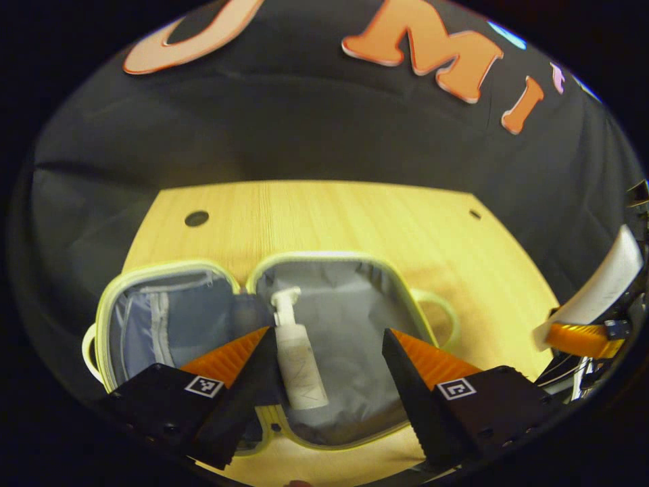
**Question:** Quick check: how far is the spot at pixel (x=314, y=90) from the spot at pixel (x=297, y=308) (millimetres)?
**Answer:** 441 mm

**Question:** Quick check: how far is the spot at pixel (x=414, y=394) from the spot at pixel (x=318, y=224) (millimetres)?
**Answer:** 433 mm

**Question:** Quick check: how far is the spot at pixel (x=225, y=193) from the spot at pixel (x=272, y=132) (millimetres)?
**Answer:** 228 mm

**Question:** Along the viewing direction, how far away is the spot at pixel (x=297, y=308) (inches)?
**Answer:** 12.5 in

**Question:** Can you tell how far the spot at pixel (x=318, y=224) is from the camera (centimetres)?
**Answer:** 48.0 cm

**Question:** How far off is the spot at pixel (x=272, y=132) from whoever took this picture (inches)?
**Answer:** 14.9 in

